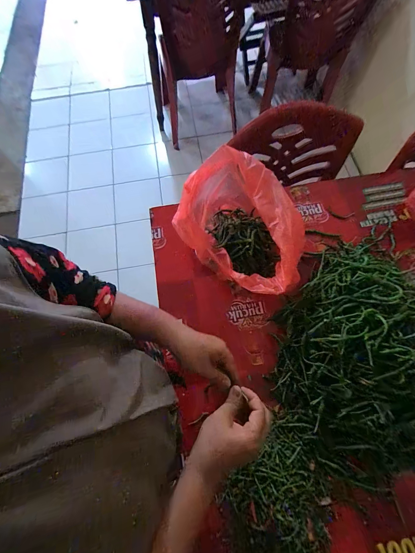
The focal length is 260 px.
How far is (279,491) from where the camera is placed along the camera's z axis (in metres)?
0.469

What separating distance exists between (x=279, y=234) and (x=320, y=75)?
1712 mm

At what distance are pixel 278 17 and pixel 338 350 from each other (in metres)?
1.734

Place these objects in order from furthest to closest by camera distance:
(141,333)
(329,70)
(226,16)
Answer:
(329,70) > (226,16) > (141,333)

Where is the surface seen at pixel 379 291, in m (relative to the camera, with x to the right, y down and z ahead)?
(0.317, 0.026, 0.485)

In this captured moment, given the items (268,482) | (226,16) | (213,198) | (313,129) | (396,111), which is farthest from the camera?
(396,111)

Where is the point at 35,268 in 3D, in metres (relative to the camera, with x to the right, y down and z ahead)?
(-0.211, -0.011, 0.308)

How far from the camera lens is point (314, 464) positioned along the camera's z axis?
48.1 cm

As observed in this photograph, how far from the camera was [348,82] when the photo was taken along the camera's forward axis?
1527 mm

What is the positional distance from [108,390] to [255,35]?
2.161 meters

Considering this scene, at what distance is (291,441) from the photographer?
503 mm

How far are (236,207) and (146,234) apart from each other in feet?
3.346

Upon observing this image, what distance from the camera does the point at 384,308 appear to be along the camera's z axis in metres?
0.467

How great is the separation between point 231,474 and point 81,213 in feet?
5.343

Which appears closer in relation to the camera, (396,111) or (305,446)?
(305,446)

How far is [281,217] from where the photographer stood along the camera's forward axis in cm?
50.1

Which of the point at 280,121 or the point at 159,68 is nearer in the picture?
the point at 280,121

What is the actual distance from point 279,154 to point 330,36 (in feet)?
3.709

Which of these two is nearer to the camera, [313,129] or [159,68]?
[313,129]

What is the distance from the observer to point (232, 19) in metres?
1.158

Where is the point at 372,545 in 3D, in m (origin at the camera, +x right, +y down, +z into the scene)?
(0.289, 0.471, 0.478)

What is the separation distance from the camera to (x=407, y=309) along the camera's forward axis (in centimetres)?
46.4

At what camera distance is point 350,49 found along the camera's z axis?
55.40 inches
